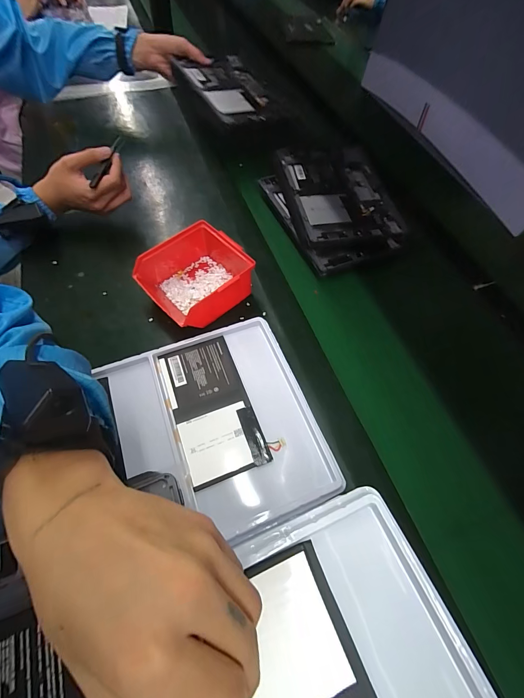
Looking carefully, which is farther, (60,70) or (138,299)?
(60,70)

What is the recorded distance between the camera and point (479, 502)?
0.367 metres

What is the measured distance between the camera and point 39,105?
2.352 feet

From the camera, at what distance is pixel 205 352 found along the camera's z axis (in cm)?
41.8

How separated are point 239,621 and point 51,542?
3.87 inches

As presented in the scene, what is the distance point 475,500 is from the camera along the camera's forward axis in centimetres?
36.7

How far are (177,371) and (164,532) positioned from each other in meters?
0.262

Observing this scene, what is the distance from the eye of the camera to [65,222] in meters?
0.545

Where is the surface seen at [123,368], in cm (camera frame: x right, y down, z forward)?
(-17.8, 2.5, 40.1)

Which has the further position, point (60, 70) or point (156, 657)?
point (60, 70)

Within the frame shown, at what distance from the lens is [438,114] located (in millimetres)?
526

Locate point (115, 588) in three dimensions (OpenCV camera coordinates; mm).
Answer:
(-62, 100, 131)

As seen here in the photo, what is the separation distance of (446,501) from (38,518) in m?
0.392

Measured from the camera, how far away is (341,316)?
490 millimetres

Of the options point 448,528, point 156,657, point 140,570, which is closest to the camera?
point 156,657

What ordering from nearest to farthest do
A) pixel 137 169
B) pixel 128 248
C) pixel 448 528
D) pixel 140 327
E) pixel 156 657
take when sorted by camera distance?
1. pixel 156 657
2. pixel 448 528
3. pixel 140 327
4. pixel 128 248
5. pixel 137 169

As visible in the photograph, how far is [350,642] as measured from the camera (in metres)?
0.200

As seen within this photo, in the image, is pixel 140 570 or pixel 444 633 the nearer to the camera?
pixel 140 570

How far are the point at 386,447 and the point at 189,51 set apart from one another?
33.71 inches

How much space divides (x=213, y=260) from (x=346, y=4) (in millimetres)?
1541

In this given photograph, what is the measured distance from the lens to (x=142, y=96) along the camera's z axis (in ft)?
2.671

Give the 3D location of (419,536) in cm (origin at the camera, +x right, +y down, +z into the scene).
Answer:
(16.3, 19.4, 32.3)

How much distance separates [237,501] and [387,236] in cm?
45.9
